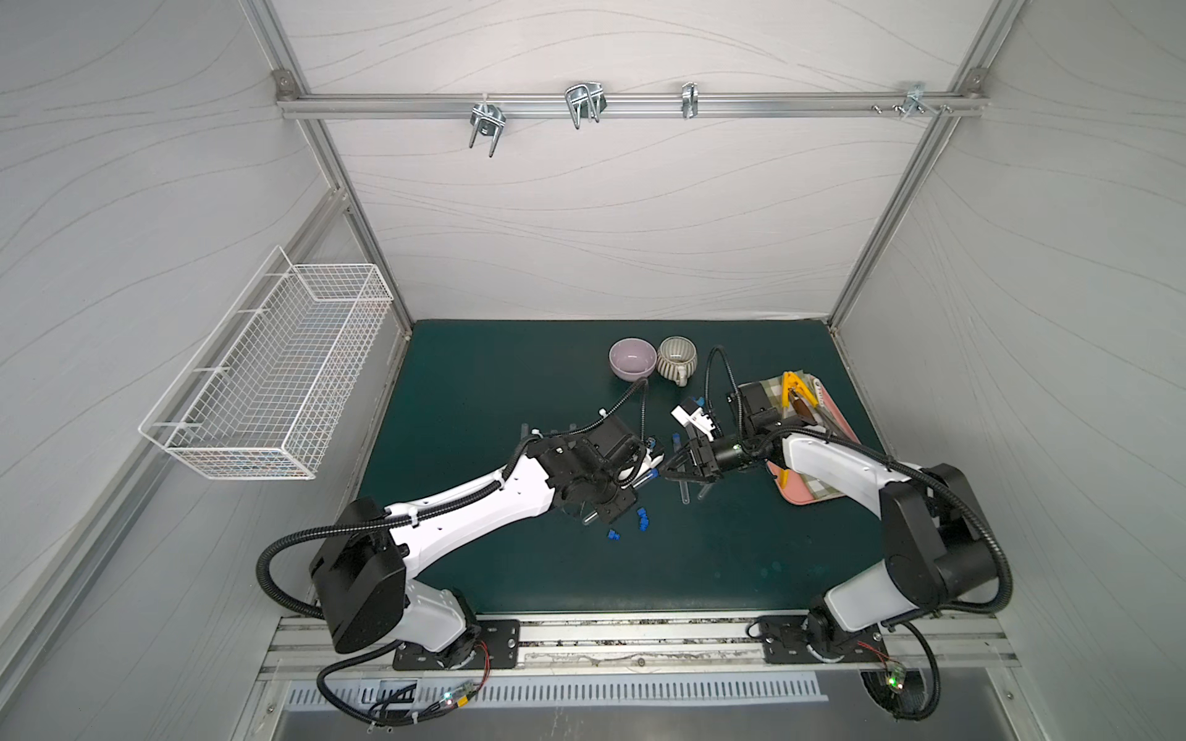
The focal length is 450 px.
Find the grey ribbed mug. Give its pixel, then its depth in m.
(676, 354), 1.068 m
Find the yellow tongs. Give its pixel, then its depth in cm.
(789, 381), 106.6 cm
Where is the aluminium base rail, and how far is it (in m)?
(554, 648), 0.756 m
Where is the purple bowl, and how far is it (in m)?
(632, 360), 1.120 m
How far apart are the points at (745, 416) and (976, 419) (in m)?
0.443
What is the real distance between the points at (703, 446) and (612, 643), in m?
0.367
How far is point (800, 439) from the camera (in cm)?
62.6
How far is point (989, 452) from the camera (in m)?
0.785
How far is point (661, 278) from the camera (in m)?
1.186
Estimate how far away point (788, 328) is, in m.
1.256
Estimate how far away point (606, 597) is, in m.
0.796
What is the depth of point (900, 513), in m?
0.458
